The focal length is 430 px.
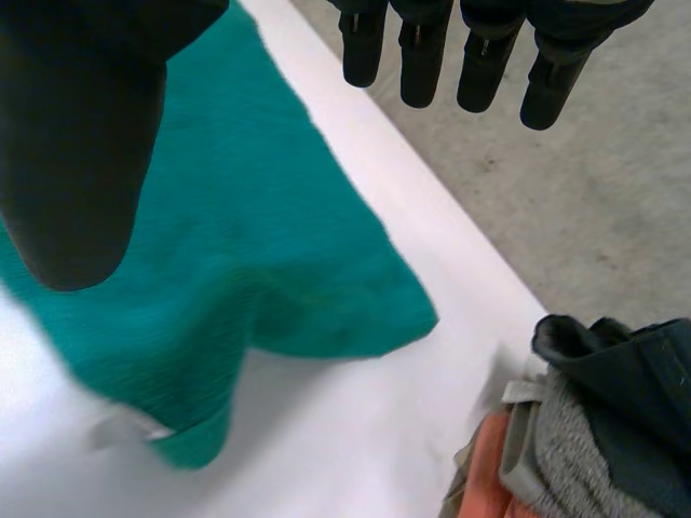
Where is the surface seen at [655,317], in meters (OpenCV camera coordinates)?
(0.418, 0.083, 0.560)

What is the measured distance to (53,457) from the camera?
188 mm

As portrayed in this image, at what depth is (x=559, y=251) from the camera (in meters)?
0.604

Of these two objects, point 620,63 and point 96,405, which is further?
point 620,63

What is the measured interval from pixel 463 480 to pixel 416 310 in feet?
0.477

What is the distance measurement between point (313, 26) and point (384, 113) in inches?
8.14

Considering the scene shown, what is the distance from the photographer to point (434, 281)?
47.8 centimetres

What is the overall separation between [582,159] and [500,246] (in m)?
0.164

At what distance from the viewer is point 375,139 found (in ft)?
2.041

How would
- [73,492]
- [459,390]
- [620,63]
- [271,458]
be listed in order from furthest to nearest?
[620,63] → [459,390] → [271,458] → [73,492]

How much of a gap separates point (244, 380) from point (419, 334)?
183 millimetres

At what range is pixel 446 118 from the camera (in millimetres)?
653

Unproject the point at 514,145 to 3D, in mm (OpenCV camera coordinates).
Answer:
(247, -158, 605)

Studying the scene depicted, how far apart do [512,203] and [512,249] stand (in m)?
0.070

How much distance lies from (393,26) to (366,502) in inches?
25.70

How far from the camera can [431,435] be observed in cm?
33.4

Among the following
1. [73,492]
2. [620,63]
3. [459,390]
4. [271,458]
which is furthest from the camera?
[620,63]

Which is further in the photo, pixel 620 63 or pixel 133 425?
pixel 620 63

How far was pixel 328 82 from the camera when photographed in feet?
2.116

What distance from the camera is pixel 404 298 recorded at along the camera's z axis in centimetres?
39.9

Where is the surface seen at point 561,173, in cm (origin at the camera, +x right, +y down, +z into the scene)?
(30.1, -11.3, 57.8)

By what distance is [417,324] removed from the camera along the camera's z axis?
0.391 meters

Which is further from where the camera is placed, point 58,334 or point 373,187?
point 373,187
